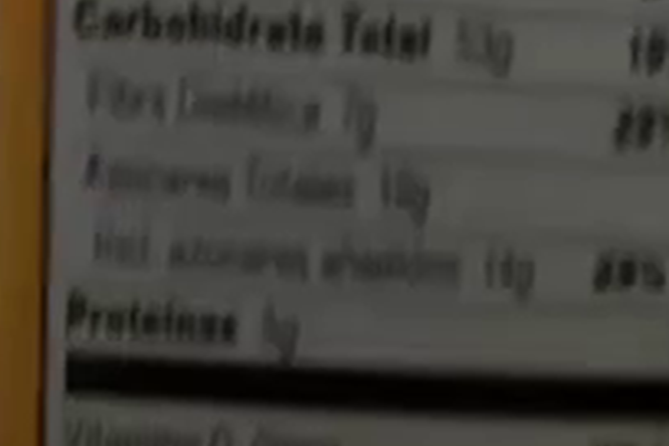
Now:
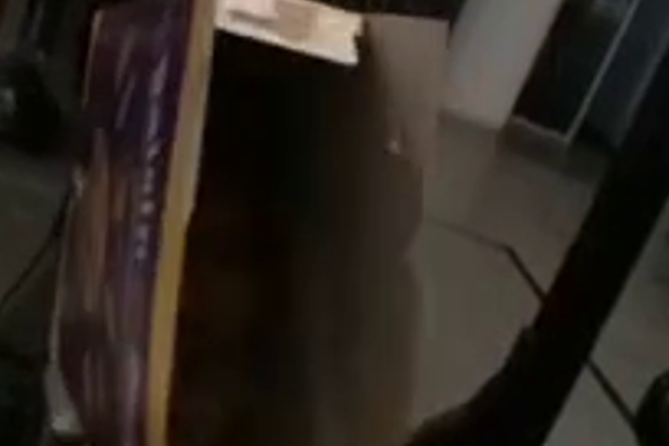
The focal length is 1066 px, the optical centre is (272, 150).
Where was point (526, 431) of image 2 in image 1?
out of view
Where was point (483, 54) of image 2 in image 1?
hidden
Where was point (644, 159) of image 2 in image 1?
out of view
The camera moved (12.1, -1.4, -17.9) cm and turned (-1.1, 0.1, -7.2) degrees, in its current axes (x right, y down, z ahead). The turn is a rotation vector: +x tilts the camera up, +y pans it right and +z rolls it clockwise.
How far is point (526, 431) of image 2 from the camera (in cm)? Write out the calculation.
Same point in image 1: out of view, so can't triangulate
Estimated depth ≈ 74.2 cm
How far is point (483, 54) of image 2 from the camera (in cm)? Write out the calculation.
Same point in image 1: hidden, so can't triangulate
Estimated depth ≈ 556.2 cm
